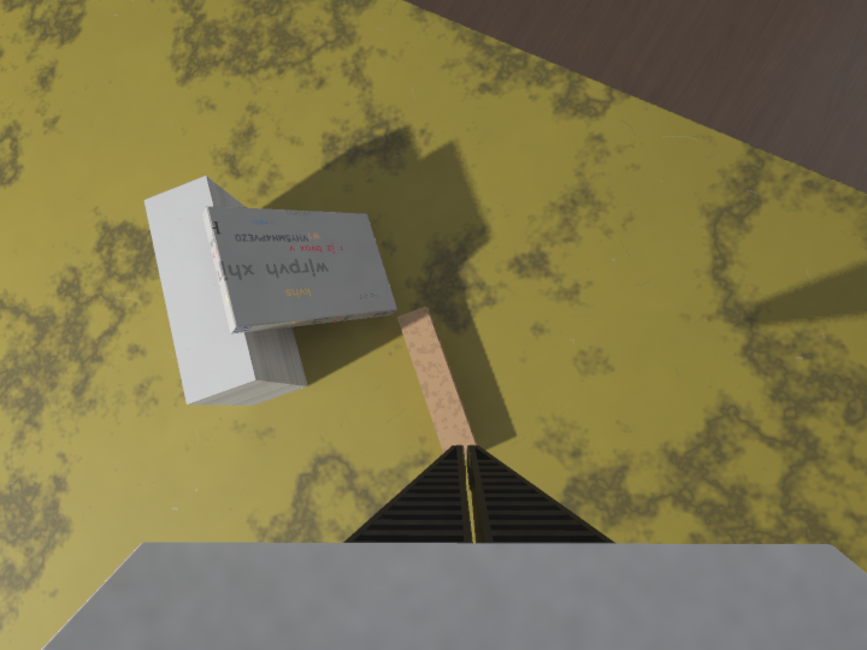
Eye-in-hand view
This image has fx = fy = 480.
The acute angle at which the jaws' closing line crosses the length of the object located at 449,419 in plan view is 71°.
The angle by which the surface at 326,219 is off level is 46°.
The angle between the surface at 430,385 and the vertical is 90°.
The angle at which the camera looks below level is 77°.
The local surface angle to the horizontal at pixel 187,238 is 0°.
